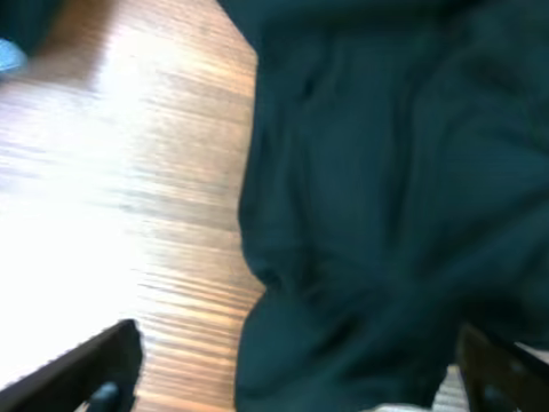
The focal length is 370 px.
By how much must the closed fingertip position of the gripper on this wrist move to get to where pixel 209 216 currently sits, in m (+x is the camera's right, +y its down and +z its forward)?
(-0.046, -0.027, 0.141)

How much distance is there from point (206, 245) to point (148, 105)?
0.295 feet

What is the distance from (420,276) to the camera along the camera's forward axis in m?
0.253

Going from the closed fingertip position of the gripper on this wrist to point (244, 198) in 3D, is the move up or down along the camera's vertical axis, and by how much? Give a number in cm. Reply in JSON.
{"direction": "up", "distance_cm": 3.8}

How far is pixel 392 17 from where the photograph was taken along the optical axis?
0.214 m

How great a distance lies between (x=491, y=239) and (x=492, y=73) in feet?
0.367

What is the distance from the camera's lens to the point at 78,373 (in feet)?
0.236

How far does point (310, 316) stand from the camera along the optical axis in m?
0.253

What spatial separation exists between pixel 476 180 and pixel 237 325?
0.189 meters

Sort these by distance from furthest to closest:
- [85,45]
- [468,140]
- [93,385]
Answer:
1. [468,140]
2. [85,45]
3. [93,385]

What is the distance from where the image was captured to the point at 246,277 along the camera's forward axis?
0.246m

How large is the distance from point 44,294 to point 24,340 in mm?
35

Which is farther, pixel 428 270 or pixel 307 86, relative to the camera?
pixel 428 270

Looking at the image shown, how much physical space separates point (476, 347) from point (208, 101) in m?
0.187

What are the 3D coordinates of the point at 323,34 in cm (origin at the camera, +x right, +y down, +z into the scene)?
(2.8, -9.9, 21.4)

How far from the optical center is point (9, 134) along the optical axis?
218 mm

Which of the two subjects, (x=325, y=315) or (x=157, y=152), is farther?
(x=325, y=315)

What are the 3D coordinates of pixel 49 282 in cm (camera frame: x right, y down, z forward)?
(-13.9, 4.7, 23.9)

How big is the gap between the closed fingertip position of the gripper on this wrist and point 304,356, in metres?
0.179

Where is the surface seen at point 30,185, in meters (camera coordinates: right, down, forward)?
(-0.141, -0.012, 0.225)

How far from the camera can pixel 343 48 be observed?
0.217 metres

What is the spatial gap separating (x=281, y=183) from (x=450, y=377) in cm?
20.0

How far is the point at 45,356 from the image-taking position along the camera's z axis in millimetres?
250

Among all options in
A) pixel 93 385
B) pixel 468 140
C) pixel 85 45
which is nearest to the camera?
pixel 93 385

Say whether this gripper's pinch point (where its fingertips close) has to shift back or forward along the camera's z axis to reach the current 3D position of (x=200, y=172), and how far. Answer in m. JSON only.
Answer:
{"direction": "forward", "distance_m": 0.134}

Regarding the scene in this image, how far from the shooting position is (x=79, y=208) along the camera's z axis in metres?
0.230

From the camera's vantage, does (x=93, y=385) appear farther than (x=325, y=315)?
No
